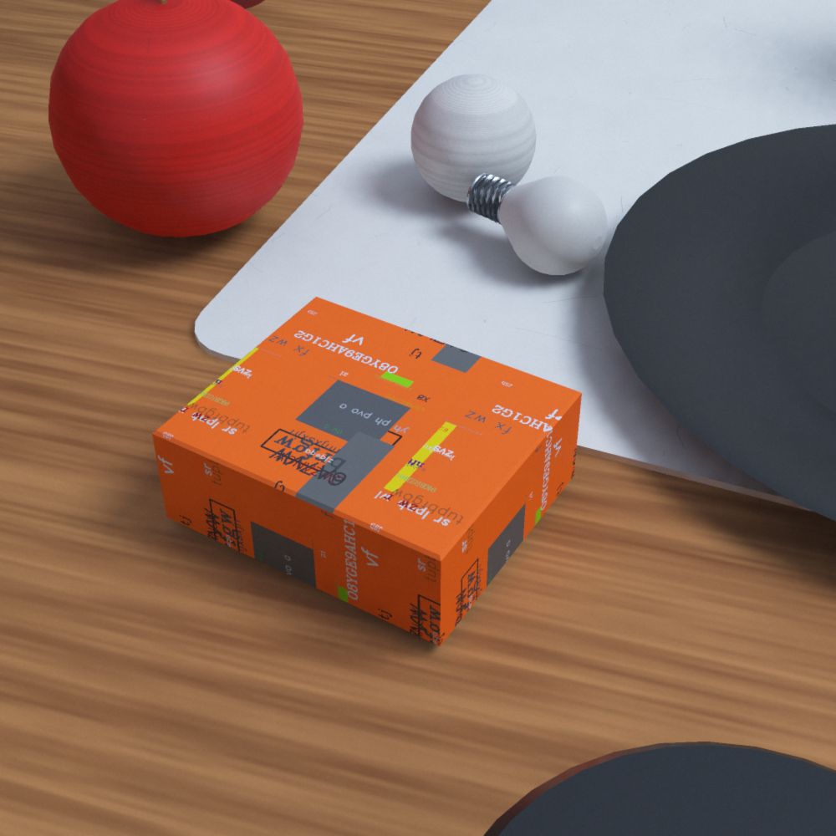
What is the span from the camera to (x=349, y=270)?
1.382ft

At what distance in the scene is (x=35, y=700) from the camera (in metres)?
0.291

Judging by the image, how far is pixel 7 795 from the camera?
0.894 ft

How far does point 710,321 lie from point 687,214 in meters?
0.056

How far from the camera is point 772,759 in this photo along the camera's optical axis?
147 mm

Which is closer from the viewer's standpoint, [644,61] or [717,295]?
[717,295]

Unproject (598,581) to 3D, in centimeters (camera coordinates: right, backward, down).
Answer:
(4.4, -31.8, 4.0)

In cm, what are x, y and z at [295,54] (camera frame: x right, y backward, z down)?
(-5.2, -55.3, -15.4)

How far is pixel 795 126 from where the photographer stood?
496mm

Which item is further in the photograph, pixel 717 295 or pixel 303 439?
pixel 717 295

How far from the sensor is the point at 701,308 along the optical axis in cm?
38.6

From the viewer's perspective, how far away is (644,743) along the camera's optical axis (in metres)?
0.282

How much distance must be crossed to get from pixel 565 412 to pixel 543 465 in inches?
0.55

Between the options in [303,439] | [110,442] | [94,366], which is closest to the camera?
[303,439]

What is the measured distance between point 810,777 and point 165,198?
30.2 centimetres

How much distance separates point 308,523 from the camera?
0.985ft

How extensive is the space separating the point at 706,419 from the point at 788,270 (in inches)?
3.78

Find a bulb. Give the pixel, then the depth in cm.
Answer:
[544, 219], 39.8 cm
